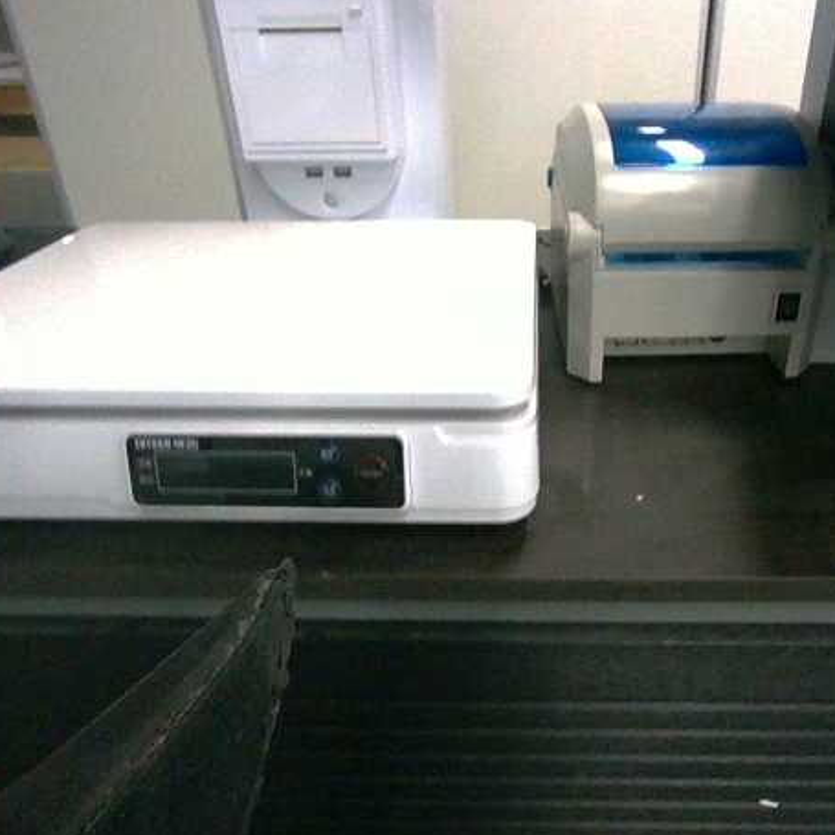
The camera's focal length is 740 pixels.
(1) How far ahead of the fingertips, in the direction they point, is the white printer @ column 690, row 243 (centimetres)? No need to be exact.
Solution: about 40 cm
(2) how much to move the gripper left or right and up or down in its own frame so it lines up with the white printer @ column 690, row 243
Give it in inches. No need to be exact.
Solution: right: 4 in / down: 3 in
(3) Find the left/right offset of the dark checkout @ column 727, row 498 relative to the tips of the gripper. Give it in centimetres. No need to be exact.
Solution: right: 10 cm
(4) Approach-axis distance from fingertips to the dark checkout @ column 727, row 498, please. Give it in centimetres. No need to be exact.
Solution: about 27 cm
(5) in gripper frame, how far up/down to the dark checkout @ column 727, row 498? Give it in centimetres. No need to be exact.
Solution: down: 18 cm
